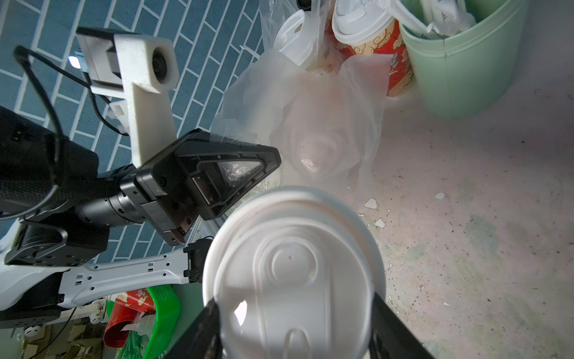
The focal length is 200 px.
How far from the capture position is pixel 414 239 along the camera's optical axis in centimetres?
30.7

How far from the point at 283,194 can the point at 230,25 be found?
2.265ft

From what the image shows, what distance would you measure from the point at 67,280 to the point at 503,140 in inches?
28.45

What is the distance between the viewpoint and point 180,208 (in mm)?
166

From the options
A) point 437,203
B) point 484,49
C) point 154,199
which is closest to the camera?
point 154,199

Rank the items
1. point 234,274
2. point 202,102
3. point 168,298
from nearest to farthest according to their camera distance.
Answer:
1. point 234,274
2. point 202,102
3. point 168,298

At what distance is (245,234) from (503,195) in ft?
1.104

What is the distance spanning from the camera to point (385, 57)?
264 mm

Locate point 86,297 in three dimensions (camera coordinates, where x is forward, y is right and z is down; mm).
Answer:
(366, -371, 188)

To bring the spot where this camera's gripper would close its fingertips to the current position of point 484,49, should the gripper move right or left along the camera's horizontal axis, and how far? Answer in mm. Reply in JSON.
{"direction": "right", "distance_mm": 194}

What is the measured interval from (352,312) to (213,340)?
5.6cm

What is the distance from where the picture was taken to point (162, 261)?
40.4 cm

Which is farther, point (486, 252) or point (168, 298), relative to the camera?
point (168, 298)

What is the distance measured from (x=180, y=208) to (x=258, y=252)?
11.4cm

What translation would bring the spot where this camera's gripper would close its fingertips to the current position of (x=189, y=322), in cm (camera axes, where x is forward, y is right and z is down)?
(56.0, -32.7, 36.2)

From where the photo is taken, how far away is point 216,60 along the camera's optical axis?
599 millimetres

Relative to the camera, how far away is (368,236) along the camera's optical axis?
90 mm

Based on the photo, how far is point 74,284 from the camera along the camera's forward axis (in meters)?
0.363

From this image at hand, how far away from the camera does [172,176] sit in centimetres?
15.5

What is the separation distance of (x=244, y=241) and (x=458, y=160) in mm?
341

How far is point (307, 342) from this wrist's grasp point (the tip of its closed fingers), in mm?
19

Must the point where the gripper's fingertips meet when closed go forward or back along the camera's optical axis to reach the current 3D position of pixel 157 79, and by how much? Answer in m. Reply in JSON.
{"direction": "forward", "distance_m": 0.047}

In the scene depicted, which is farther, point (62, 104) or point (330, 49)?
point (62, 104)

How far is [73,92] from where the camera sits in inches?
17.36

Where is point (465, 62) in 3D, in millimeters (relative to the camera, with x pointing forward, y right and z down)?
(213, 186, -122)

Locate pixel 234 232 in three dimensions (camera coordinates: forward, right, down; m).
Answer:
(0.086, -0.024, 0.018)

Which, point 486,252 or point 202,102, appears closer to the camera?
point 486,252
